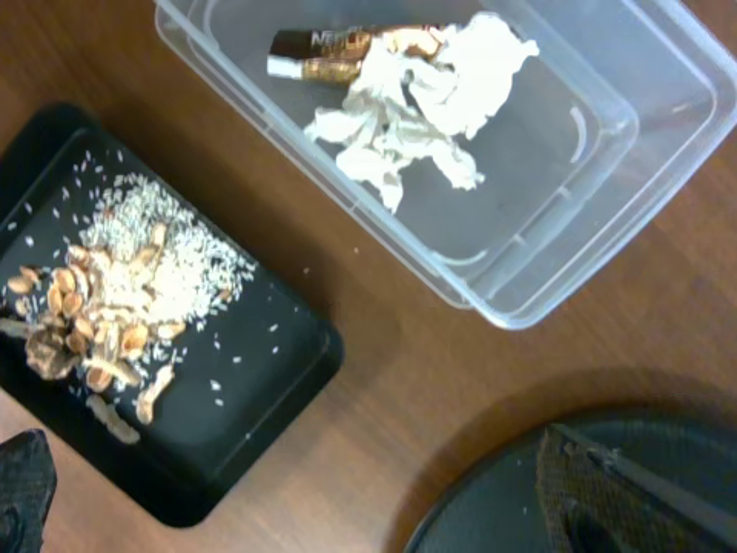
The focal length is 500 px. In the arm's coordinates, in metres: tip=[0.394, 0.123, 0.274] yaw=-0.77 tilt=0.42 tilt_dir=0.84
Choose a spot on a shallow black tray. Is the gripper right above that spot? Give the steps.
Shallow black tray: pixel (203, 443)
Where the gripper would land: (306, 310)
Gap right in the picture: about -0.078 m
Gap up in the picture: about -0.105 m
Picture right, in the arm's axes = (cos(yaw), sin(yaw)) = (cos(-0.77), sin(-0.77)) = (0.718, -0.696)
Picture up, in the arm's axes = (-sin(yaw), cos(yaw)) = (0.696, 0.718)
Move = gap right * picture right + gap up * picture up = -0.078 * (0.718, -0.696) + (-0.105) * (0.696, 0.718) = (-0.129, -0.021) m
New position = tip + move = (0.394, 0.123) + (-0.129, -0.021) = (0.265, 0.102) m
Length of the move = sqrt((-0.129)^2 + (-0.021)^2) = 0.131 m
Lined up (within 0.02 m)? 0.131 >= 0.02, so no
